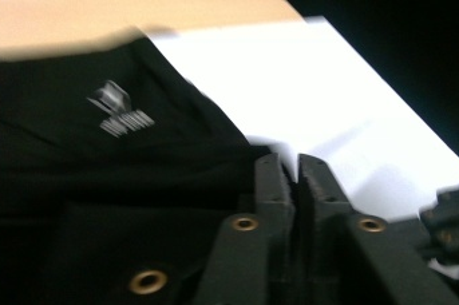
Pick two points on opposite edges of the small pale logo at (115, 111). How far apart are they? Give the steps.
Actual span ≈ 3.6 cm
Edge pixels: (95, 91), (133, 130)
Span in pixels = √((133 - 95)² + (130 - 91)²) = 54 px
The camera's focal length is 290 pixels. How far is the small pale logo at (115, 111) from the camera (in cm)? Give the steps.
Depth = focal length × actual span / span in pixels = 290 × 3.6 / 54 = 19.3 cm
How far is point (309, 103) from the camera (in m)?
0.308
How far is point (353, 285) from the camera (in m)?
0.065
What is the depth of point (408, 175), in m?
0.311
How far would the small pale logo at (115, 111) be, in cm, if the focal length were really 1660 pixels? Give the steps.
Depth = focal length × actual span / span in pixels = 1660 × 3.6 / 54 = 110.7 cm
